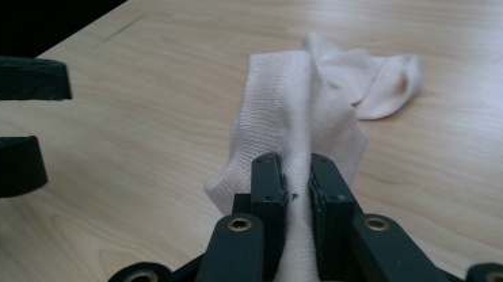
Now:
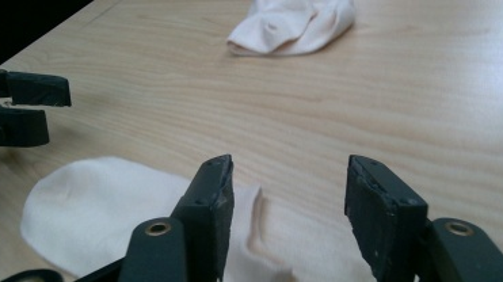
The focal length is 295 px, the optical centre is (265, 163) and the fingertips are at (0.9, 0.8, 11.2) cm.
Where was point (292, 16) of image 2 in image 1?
[351, 73]
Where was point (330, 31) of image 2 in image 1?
[399, 98]
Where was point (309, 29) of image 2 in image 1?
[372, 91]
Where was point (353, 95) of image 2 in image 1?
[433, 183]
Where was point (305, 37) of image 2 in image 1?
[368, 100]
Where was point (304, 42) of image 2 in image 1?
[366, 106]
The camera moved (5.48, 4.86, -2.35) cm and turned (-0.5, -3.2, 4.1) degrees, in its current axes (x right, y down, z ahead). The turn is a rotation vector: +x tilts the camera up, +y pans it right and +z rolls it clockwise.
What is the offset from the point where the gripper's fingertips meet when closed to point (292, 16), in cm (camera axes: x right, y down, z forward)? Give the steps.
Same point in image 1: (351, 73)
Lens distortion: small
With the camera's turn undone = (351, 73) rotated by (0.5, 3.2, -4.1) degrees = (363, 62)
Shift in x = 363 - 292 = 71 px
Pixels from centre = 363 - 265 = 98 px
Depth = (focal length · move right - pixels from centre · move ahead) / shift = (295 · 5.48 - 98 · (-2.35)) / 71 = (1616.6 - (-230.3)) / 71 = 1846.9 / 71 = 26.0 cm
Right of the camera = (x - centre x) · depth / focal length = (292 - 265) · 26.0 / 295 = 2.4 cm
Down from the camera = (y - centre y) · depth / focal length = (16 - 163) · 26.0 / 295 = -13.0 cm
Offset = (right, down, depth) - fingertips = (2.4, -13.0, 26.0) - (0.9, 0.8, 11.2) = (1.5, -13.8, 14.8) cm
Is that point where the fingertips would close? no
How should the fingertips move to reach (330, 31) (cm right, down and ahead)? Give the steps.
Same point in image 1: (399, 98)
Lens distortion: small
With the camera's turn undone = (399, 98) rotated by (0.5, 3.2, -4.1) degrees = (414, 83)
Shift in x = 414 - 330 = 84 px
Pixels from centre = 414 - 265 = 149 px
Depth = (focal length · move right - pixels from centre · move ahead) / shift = (295 · 5.48 - 149 · (-2.35)) / 84 = (1616.6 - (-350.15)) / 84 = 1966.75 / 84 = 23.4 cm
Right of the camera = (x - centre x) · depth / focal length = (330 - 265) · 23.4 / 295 = 5.2 cm
Down from the camera = (y - centre y) · depth / focal length = (31 - 163) · 23.4 / 295 = -10.5 cm
Offset = (right, down, depth) - fingertips = (5.2, -10.5, 23.4) - (0.9, 0.8, 11.2) = (4.3, -11.3, 12.2) cm
Is that point where the fingertips would close? no
